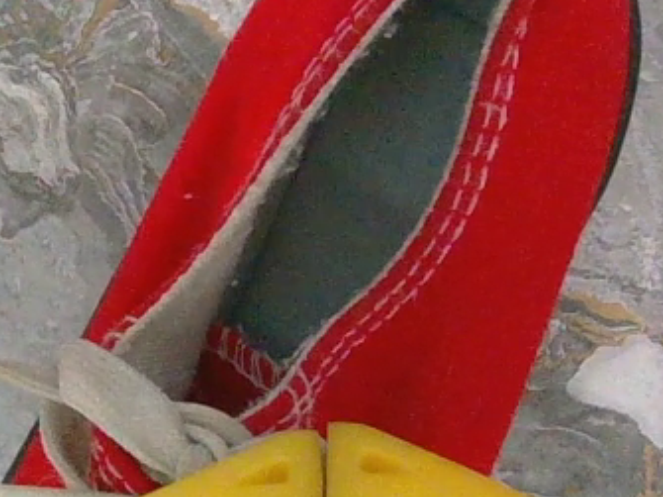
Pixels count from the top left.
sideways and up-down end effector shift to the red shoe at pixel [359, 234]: right by 1cm, up by 2cm
